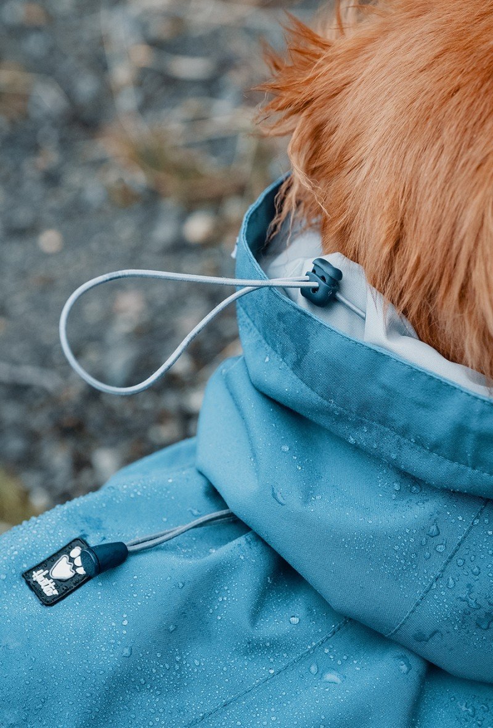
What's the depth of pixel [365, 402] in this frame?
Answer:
Approximately 0.421 meters
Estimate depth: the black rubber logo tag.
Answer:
Approximately 0.443 meters
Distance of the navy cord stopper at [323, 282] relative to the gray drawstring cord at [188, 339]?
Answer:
Approximately 0.059 meters
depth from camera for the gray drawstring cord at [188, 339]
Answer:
Approximately 0.440 meters
